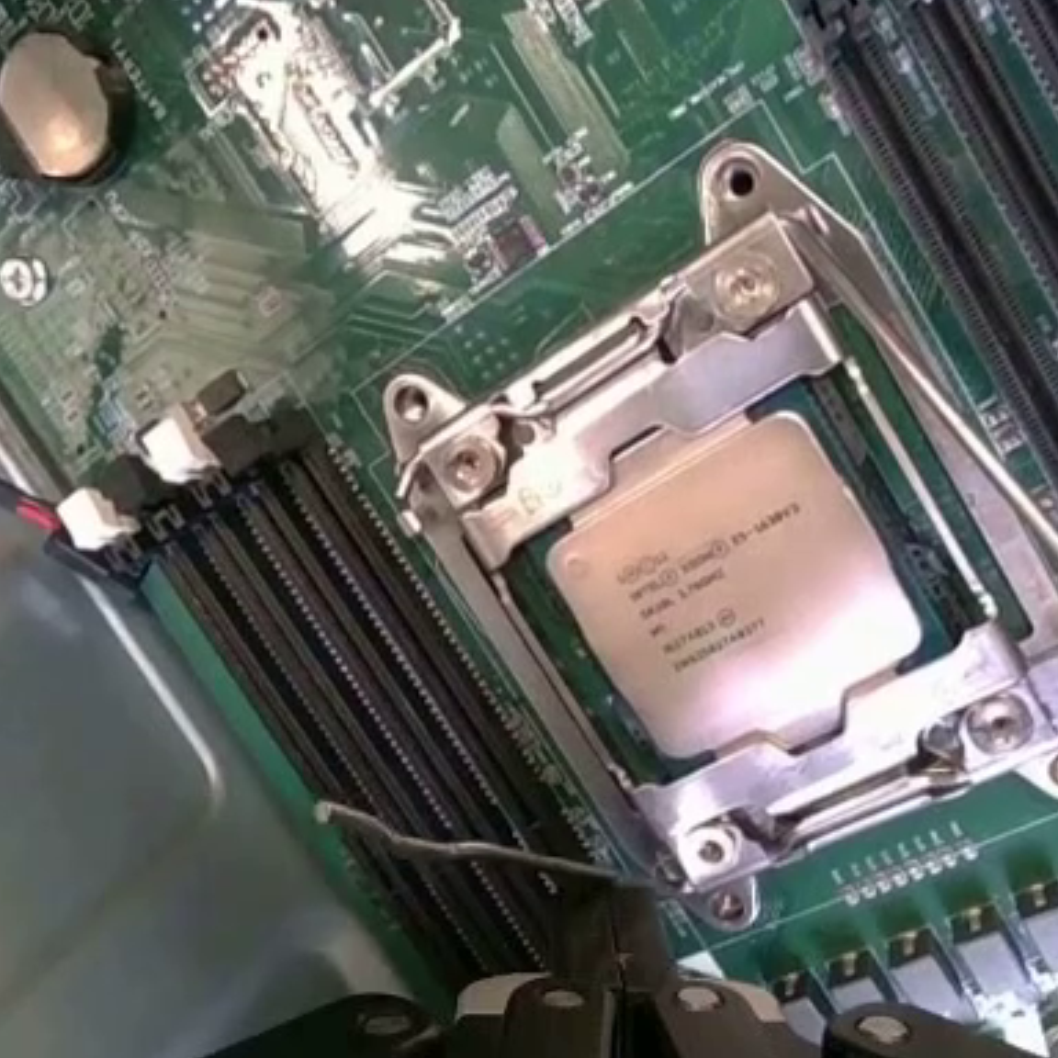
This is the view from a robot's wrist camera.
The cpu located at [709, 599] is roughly 4.3 cm across.
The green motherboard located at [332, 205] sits 16.0 cm from the camera.
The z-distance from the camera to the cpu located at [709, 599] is 15.4 cm.
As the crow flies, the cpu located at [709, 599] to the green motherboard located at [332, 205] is 8.0 cm.
